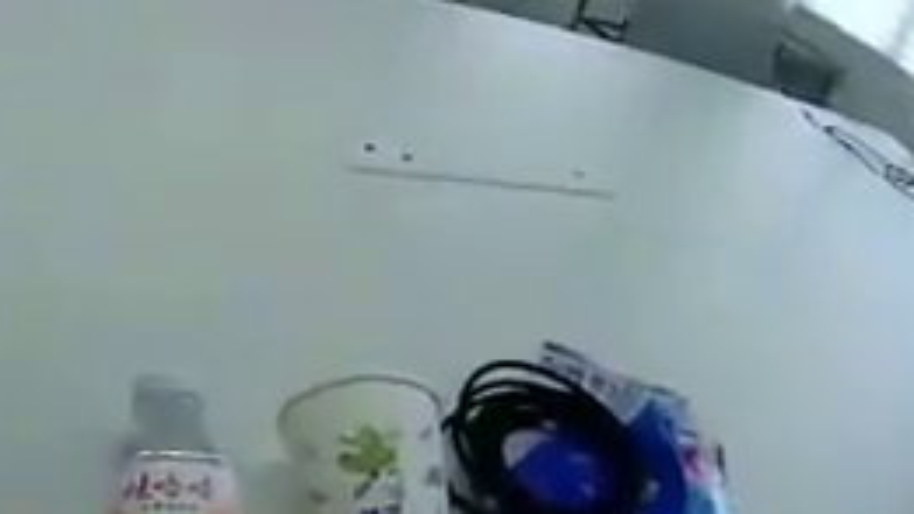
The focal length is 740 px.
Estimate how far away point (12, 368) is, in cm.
33.4
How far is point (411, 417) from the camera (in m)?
0.298
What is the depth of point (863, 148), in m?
1.447
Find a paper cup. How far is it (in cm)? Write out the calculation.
Pixel: (372, 466)
Edges: (301, 490), (441, 485)
Size in the image = sqrt((441 - 301)^2 + (490 - 485)^2) = 140 px
Physical size ≈ 5.5 cm
Distance = focal length * physical size / size in the image = 740 * 5.5 / 140 = 29.1 cm
